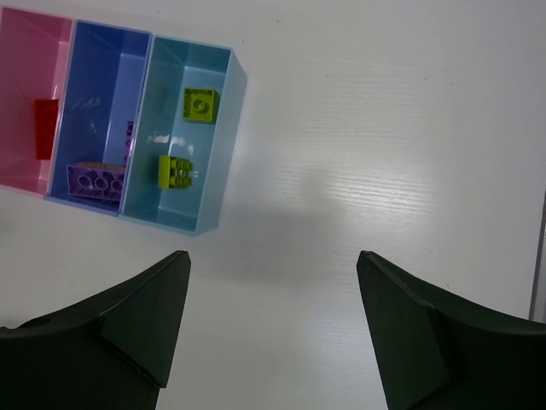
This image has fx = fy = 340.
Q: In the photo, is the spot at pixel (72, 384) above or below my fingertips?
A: Below.
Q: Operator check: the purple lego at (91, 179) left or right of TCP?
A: left
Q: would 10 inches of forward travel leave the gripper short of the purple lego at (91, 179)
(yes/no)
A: No.
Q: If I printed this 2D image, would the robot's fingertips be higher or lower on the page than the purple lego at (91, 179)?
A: Lower.
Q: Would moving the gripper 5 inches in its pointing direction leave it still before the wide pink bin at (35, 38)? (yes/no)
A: Yes.
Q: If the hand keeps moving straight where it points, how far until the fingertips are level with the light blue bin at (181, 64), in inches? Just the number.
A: 10.3
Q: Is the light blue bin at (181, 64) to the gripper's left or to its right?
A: left
